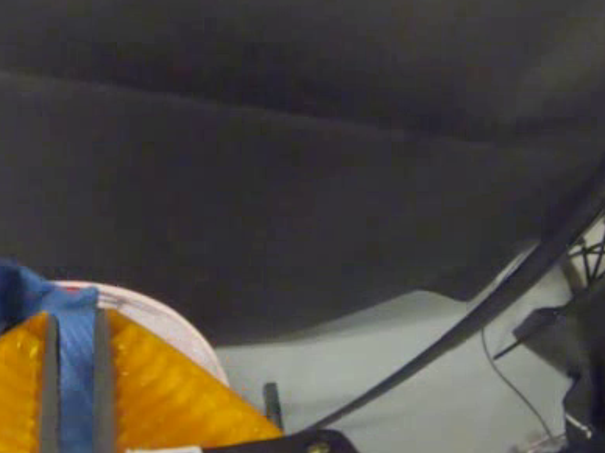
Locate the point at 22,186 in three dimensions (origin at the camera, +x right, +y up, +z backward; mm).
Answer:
(-361, 52, -572)

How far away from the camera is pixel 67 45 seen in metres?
0.424

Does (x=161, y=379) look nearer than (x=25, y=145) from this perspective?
Yes

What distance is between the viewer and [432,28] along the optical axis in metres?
0.463

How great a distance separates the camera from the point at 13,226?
25.01 inches

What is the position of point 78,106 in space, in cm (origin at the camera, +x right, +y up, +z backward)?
(-24.1, 14.8, -48.5)

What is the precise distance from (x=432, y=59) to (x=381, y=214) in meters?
0.264

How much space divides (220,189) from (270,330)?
0.447 m

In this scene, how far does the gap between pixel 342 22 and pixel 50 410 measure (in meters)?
0.452

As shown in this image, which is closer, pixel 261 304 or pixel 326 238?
pixel 326 238

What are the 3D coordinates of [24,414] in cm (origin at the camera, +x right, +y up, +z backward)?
(-5.1, -4.8, -8.7)

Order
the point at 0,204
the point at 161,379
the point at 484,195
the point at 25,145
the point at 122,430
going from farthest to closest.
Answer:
the point at 484,195 → the point at 0,204 → the point at 25,145 → the point at 161,379 → the point at 122,430

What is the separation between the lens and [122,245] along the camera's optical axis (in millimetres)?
693

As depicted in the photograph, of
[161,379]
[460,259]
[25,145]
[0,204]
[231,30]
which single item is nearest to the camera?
[161,379]

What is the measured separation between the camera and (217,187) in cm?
61.4

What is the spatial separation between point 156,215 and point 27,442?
1.938ft

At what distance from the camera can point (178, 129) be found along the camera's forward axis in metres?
0.532

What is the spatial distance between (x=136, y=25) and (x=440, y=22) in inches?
12.21

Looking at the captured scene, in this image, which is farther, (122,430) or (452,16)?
(452,16)

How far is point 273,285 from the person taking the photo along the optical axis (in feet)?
2.684

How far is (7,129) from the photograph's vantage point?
494 millimetres

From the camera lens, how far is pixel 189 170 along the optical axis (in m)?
0.584

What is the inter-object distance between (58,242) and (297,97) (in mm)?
427
